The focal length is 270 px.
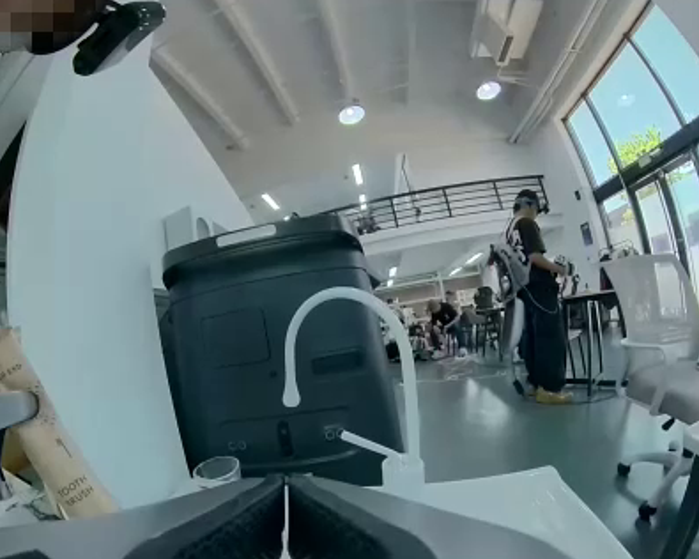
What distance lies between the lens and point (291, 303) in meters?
0.578

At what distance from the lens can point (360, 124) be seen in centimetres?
547.2

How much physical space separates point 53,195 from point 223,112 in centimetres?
564.0

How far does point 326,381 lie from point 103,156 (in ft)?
2.339

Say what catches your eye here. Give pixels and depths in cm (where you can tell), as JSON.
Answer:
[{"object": "wrapped toothbrush", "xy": [43, 441], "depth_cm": 9.6}, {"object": "small clear cup", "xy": [215, 469]}, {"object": "white faucet", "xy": [407, 395], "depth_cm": 30.4}]

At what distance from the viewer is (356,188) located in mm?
5881

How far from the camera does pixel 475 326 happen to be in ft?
13.992

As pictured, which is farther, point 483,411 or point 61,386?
point 483,411

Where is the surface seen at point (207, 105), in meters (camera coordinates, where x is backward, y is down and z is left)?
(-4.122, -3.247, 2.284)

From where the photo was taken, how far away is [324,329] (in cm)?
58.1

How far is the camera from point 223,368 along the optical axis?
529 mm

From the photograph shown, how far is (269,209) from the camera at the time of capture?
5.880 metres

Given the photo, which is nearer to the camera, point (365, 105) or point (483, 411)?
point (483, 411)

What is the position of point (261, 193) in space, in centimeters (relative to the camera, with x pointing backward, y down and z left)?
(-563.2, -191.9, 183.0)

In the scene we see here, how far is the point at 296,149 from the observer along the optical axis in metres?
5.595

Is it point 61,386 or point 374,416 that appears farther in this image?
point 374,416

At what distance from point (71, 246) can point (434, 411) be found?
2.640m

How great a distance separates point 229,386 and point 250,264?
11.28 inches
